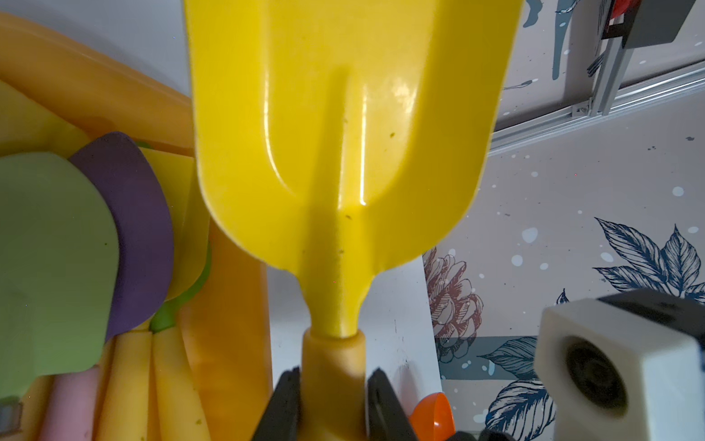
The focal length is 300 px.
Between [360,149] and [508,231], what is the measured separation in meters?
0.746

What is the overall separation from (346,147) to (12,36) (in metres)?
0.141

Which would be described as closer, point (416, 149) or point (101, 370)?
point (416, 149)

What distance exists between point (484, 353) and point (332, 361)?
0.758 meters

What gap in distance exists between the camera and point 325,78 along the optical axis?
0.257ft

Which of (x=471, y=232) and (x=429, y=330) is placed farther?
(x=471, y=232)

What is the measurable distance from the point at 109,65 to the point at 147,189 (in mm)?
60

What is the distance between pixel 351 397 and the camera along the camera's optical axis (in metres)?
0.077

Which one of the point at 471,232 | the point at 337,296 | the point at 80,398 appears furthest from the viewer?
the point at 471,232

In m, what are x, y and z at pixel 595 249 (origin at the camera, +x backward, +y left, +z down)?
(-0.652, -0.495, 0.055)

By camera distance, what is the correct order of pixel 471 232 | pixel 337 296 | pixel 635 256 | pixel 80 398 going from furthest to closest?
pixel 471 232
pixel 635 256
pixel 80 398
pixel 337 296

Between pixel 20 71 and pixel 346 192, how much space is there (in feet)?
0.515

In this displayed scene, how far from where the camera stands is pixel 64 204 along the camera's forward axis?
138mm

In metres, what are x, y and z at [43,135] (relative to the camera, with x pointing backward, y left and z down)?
(-0.137, 0.150, -0.039)

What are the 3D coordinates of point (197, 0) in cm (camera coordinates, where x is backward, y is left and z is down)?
(-5.8, 3.2, -4.2)

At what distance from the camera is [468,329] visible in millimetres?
745

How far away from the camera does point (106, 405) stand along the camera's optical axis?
15.0cm

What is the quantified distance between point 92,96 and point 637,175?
85.4cm

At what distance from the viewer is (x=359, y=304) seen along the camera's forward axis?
0.272 feet

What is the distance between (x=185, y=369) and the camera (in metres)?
0.176

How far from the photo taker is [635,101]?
63.3 centimetres

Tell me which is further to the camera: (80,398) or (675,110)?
(675,110)

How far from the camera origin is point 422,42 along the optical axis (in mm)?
80
